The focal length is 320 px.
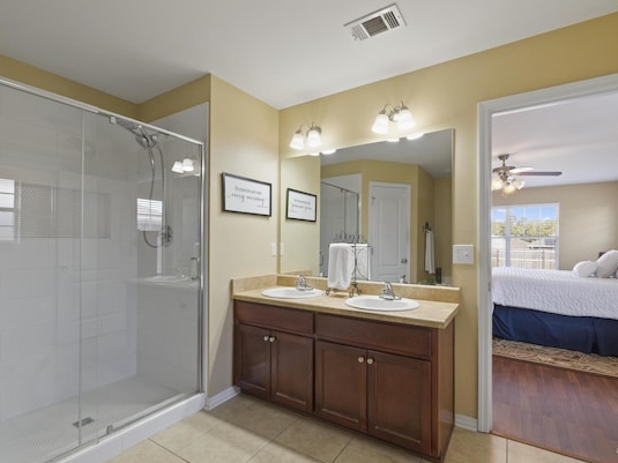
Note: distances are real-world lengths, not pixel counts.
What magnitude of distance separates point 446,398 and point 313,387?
82 cm

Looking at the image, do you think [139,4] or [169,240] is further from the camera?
[169,240]

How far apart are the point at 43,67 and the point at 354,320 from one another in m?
2.83

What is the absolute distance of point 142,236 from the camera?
8.40 feet

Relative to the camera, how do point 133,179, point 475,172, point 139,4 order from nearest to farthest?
point 139,4
point 475,172
point 133,179

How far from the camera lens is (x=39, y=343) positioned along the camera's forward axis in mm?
2226

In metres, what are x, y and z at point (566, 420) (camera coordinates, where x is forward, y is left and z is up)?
(2.13, -1.75, -1.29)

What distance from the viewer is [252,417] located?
7.22 ft

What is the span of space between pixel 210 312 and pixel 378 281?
129 centimetres

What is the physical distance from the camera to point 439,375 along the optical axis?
1.69 m

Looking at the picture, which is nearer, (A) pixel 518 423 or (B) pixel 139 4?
(B) pixel 139 4

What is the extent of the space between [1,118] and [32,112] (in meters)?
0.17

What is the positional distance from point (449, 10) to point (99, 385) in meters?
3.40

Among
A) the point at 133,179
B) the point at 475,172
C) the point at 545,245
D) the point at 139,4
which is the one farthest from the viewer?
the point at 545,245

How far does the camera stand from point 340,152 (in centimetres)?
264

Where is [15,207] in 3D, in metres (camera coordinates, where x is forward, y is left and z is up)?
(2.03, 1.87, 0.15)

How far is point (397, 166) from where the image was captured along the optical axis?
2419 mm

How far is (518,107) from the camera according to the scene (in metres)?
1.93

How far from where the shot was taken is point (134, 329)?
8.79ft

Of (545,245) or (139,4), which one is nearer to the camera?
(139,4)

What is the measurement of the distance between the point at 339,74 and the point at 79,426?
2.91m

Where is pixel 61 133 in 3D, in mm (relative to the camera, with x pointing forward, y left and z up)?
(2199, 1706, 678)

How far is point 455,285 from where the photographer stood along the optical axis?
6.91ft
